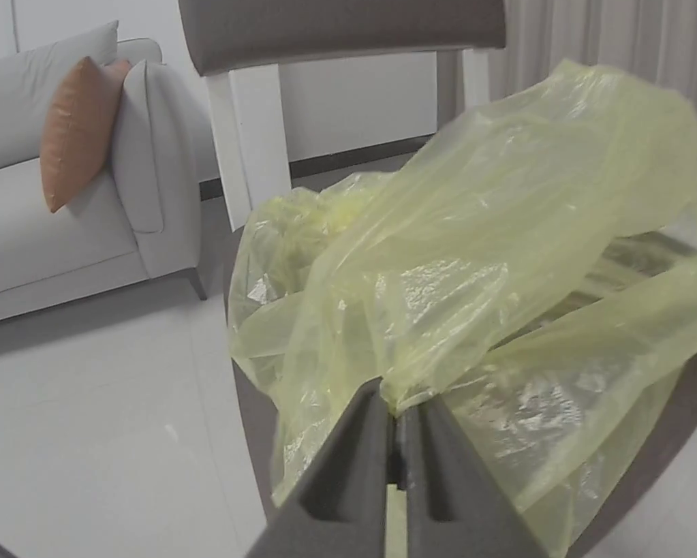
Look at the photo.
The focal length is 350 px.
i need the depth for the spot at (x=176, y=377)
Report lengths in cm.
Looks like 76.5 centimeters.
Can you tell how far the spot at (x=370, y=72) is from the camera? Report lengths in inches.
Roughly 61.4 inches from the viewpoint.
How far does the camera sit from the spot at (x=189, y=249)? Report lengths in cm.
About 84.7 centimeters from the camera.
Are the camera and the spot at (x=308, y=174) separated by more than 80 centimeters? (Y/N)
Y
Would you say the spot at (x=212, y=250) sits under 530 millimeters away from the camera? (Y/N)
N
